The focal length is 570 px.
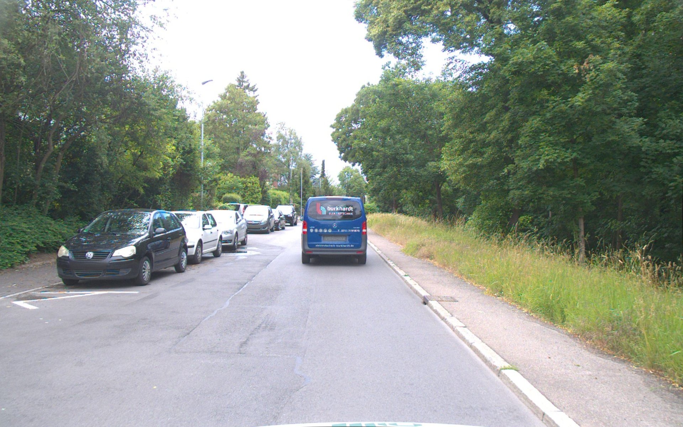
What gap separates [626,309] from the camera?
6.13m

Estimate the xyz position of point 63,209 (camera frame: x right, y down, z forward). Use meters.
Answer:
(-8.78, -0.02, 17.81)

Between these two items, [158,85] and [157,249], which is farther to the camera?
[158,85]

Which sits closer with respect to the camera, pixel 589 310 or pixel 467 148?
pixel 589 310

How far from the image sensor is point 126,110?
17837 millimetres

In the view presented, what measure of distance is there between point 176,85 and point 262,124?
47589mm

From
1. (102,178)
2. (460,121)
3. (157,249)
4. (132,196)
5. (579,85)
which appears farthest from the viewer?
(132,196)

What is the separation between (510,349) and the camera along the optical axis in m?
6.15

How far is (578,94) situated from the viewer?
49.7 ft

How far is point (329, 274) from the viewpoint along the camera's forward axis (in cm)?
1343

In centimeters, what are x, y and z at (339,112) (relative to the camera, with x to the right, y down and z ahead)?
(-101, -1273, 7851)

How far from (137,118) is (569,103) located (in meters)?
13.3

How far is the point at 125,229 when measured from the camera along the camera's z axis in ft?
43.5

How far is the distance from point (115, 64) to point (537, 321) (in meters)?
13.1

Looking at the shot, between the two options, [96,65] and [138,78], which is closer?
[96,65]

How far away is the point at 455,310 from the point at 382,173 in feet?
88.0

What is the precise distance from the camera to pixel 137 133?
19.7 m

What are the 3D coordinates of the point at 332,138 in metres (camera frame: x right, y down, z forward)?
(-1.92, -9.19, 77.30)

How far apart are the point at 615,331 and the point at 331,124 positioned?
73381 mm

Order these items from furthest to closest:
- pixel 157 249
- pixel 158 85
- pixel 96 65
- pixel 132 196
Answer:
1. pixel 132 196
2. pixel 158 85
3. pixel 96 65
4. pixel 157 249

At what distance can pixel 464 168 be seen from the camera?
19223mm

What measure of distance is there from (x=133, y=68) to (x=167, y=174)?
6205mm

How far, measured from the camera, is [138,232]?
11.6 meters
